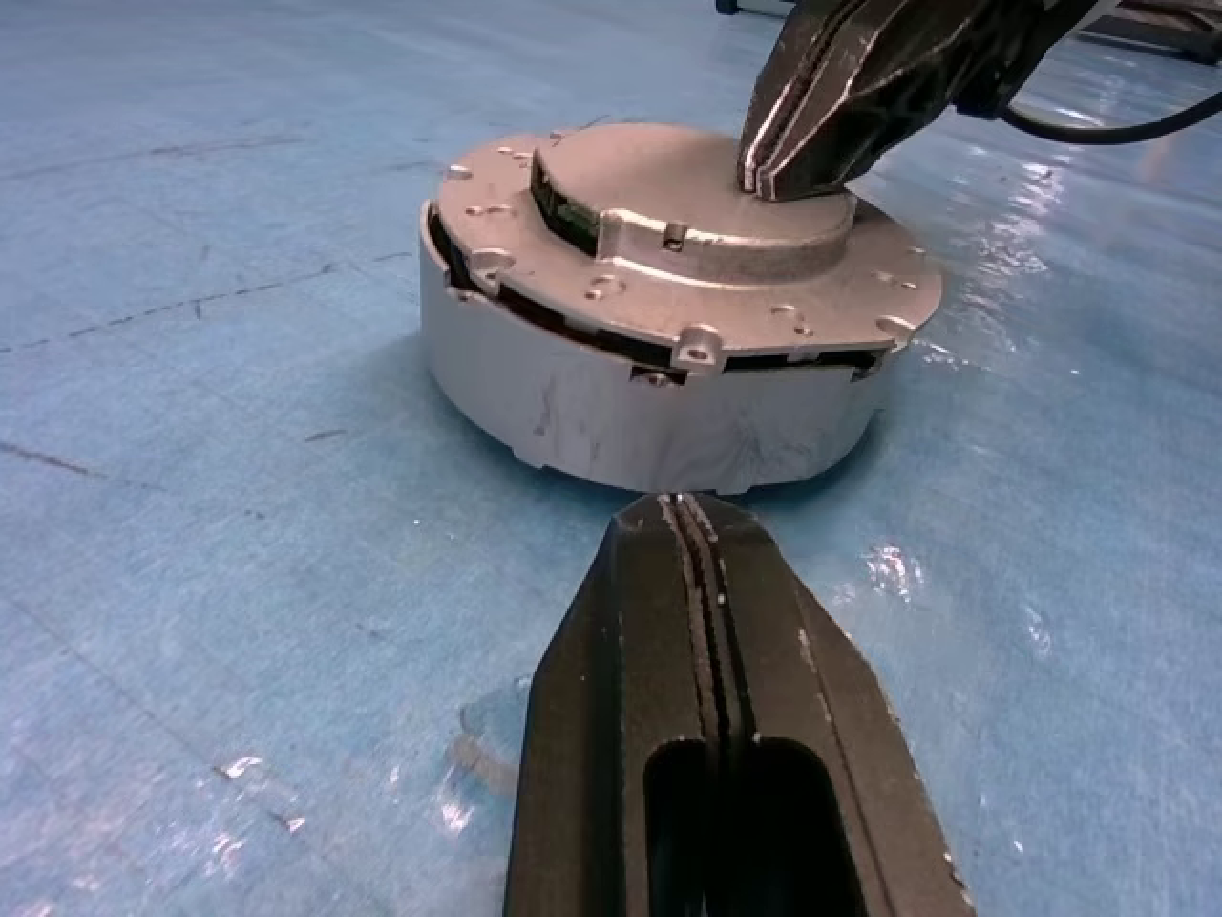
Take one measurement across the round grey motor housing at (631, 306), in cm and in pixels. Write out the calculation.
Physical size ≈ 8.8 cm
Edge pixels: (421, 302), (930, 313)
Apparent size = √((930 - 421)² + (313 - 302)²) = 509 px
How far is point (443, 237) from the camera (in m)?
0.130
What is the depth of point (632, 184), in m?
0.131
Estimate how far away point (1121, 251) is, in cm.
28.3
